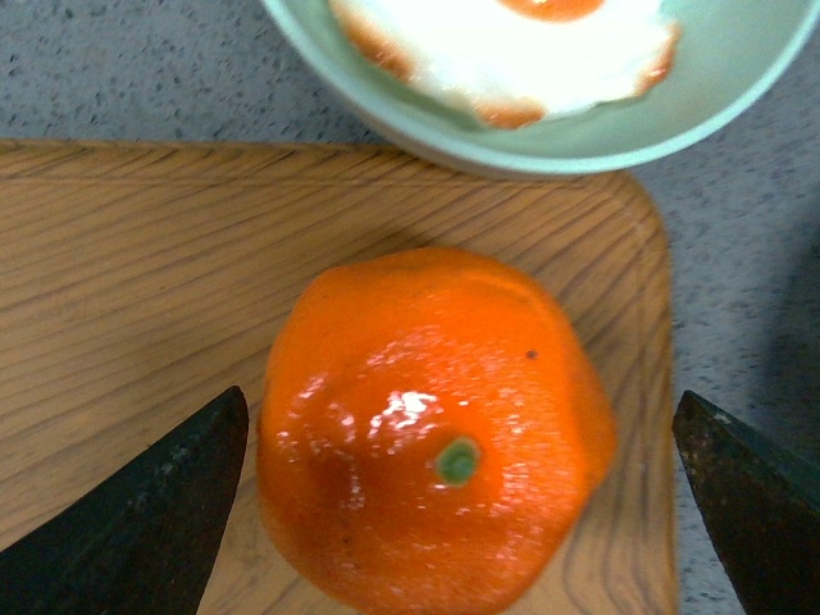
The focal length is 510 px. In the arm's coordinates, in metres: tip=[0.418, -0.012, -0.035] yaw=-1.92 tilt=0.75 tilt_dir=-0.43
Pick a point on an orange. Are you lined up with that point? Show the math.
Orange: at (437, 429)
Where the gripper would land, going straight down: (461, 407)
Gap right in the picture ≈ -0.008 m
Gap up in the picture ≈ -0.005 m
Picture right, in the arm's axes = (cos(yaw), sin(yaw)) = (cos(-1.92), sin(-1.92)) = (-0.342, -0.940)
Picture up, in the arm's axes = (-sin(yaw), cos(yaw)) = (0.940, -0.342)
Move = gap right · picture right + gap up · picture up = -0.008 · (-0.342, -0.940) + (-0.005) · (0.940, -0.342) = (-0.002, 0.009) m
Goal = tip + move = (0.418, -0.012) + (-0.002, 0.009) = (0.416, -0.003) m
Distance to move = √((-0.002)² + 0.009²) = 0.009 m
Lined up (within 0.02 m)? 0.009 < 0.02, so yes
